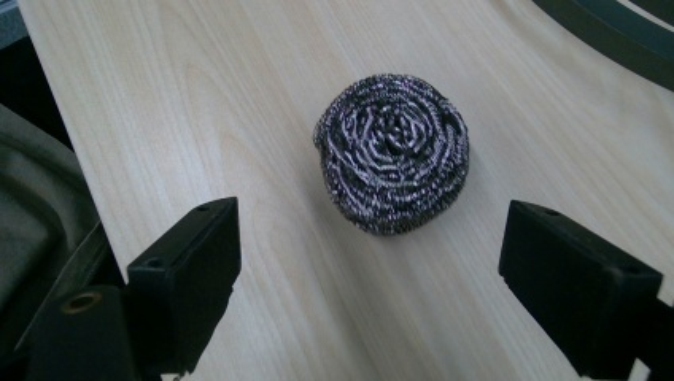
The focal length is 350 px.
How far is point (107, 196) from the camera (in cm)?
16.2
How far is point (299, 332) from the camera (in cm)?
14.9
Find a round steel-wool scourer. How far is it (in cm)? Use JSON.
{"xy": [391, 153], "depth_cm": 12.2}
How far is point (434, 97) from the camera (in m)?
0.13
